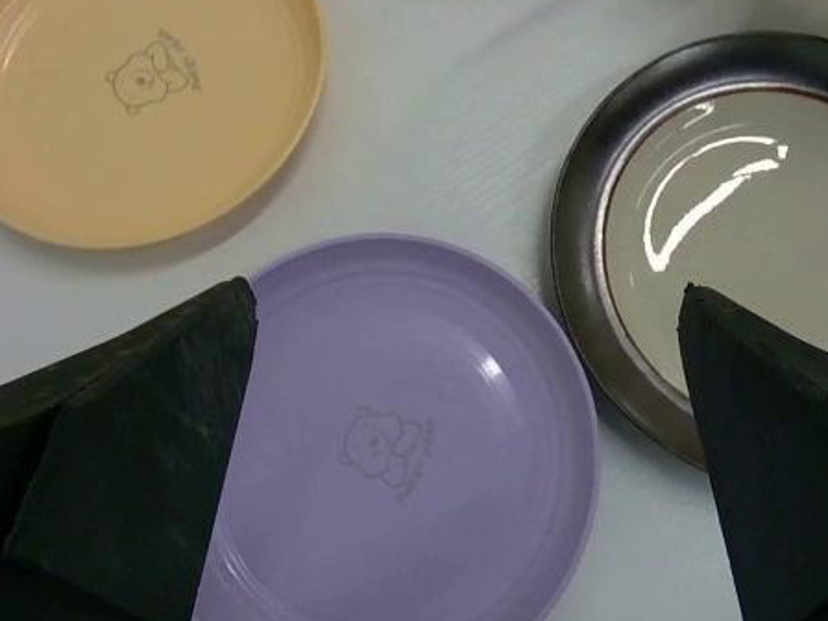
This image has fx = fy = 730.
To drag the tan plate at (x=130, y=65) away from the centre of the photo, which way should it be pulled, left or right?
left

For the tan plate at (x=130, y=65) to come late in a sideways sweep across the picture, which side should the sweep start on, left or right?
right

